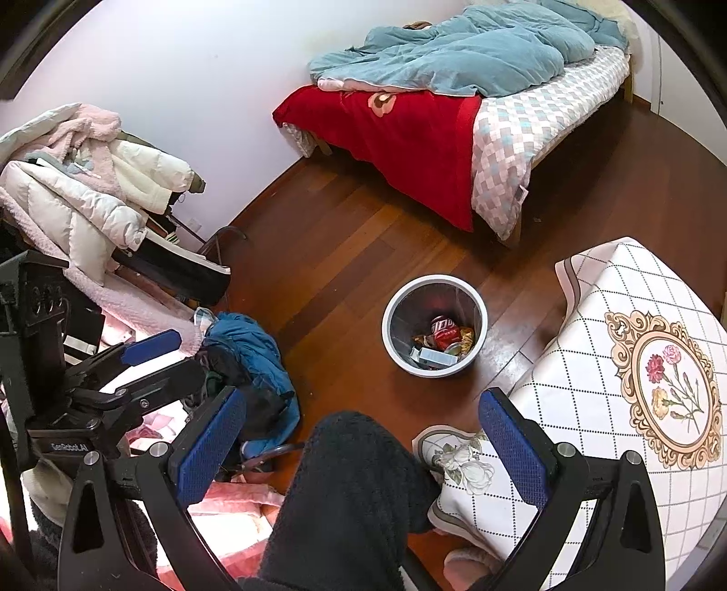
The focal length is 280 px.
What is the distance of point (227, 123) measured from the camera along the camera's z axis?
1254 mm

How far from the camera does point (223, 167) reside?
1.424 metres

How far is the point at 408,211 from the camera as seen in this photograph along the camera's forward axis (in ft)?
3.825

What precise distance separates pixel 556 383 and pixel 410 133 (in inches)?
31.61

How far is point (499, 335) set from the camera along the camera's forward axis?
2.610 feet

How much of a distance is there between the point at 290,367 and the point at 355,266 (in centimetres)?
48.3

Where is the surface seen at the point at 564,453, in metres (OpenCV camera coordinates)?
(0.063, 0.045, 0.062)

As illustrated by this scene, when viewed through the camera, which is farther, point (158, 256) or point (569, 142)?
point (569, 142)

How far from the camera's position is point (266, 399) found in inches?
30.93

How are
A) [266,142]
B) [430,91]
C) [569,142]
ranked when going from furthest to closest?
[266,142] → [569,142] → [430,91]

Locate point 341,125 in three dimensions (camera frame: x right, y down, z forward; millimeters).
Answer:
(-92, -810, 1051)

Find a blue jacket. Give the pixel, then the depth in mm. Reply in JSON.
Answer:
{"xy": [254, 350], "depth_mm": 938}

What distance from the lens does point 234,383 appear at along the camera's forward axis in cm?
78.7

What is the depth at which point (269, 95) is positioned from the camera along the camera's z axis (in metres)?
1.269

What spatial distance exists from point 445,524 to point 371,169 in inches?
60.60

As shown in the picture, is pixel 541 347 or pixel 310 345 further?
pixel 310 345

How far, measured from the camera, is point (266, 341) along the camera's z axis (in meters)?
0.977

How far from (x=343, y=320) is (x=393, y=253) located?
33.1 centimetres
